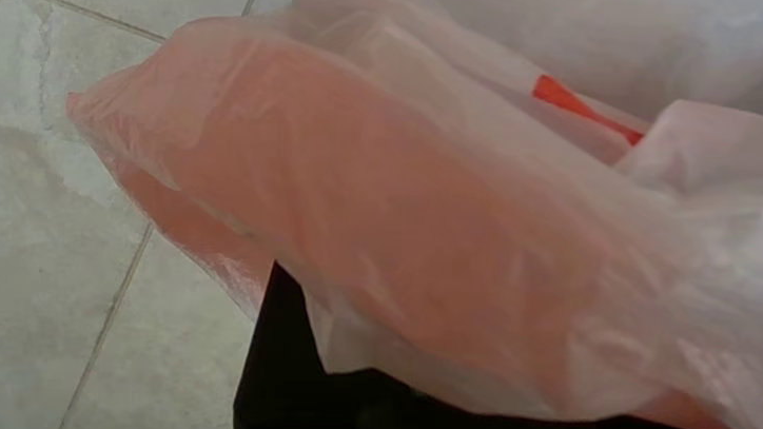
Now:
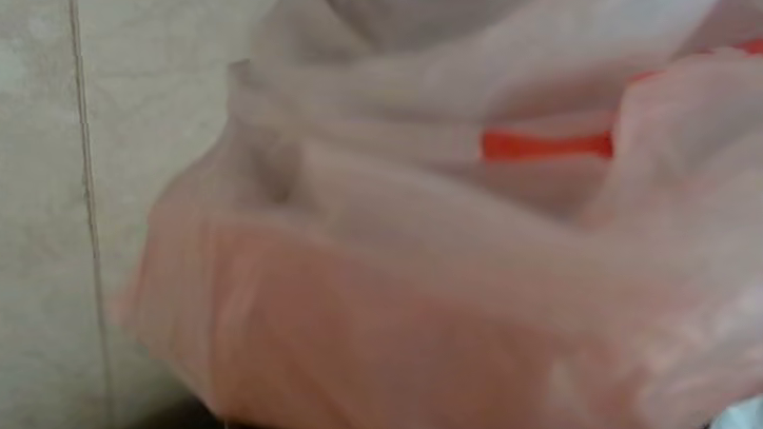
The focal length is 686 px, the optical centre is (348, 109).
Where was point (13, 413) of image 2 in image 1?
out of view
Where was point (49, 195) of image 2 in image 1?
[78, 298]
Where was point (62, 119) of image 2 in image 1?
[125, 238]
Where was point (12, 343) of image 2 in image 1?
out of view
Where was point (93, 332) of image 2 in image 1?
out of view
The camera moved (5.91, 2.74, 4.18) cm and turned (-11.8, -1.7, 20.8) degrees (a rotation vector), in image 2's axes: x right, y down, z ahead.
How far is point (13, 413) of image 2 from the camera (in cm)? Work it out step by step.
Same point in image 1: out of view, so can't triangulate
Depth by eye: about 47.8 cm
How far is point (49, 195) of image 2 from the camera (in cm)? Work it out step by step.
Same point in image 1: (78, 298)
Lens distortion: small
Corrected for the turn = (78, 298) rotated by (11.8, 1.7, -20.8) degrees = (168, 228)
Parallax in x = 168 - 49 = 119 px
Pixels from centre = 168 - 348 = -180 px
Depth = (focal length * move right - pixels from centre * move ahead) / parallax = (686 * 5.91 - (-180) * 4.18) / 119 = (4054.26 - (-752.4)) / 119 = 4806.66 / 119 = 40.4 cm
